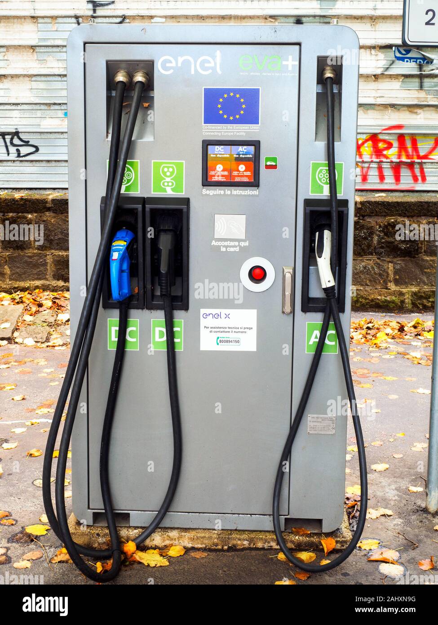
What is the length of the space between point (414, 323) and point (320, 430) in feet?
15.1

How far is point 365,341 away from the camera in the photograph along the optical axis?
6516mm

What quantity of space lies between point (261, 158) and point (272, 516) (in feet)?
5.10

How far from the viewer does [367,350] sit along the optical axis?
6191mm

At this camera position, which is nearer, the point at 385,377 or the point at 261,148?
the point at 261,148

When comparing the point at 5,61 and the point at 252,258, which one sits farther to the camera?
the point at 5,61

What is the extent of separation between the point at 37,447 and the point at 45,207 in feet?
14.2

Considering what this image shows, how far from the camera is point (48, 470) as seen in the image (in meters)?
2.52

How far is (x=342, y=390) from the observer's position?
2.70 m

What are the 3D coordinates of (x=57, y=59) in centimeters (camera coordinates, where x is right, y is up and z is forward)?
(-202, 317, 783)

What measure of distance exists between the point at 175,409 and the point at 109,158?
108 centimetres

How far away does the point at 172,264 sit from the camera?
254cm

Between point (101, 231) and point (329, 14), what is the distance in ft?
20.5

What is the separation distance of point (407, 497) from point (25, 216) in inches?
230

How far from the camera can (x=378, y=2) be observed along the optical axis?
7578mm

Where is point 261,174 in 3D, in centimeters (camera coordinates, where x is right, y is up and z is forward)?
(18, 57, 257)

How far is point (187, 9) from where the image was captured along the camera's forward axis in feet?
25.0

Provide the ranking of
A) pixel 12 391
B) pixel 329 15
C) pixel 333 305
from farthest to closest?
pixel 329 15, pixel 12 391, pixel 333 305

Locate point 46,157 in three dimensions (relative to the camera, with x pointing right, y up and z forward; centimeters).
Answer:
(-220, 198, 798)

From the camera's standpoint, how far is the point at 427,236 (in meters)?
7.31

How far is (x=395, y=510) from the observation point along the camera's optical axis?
10.4 feet

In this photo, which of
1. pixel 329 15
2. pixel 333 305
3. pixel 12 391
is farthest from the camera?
pixel 329 15

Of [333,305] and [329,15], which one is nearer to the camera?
[333,305]
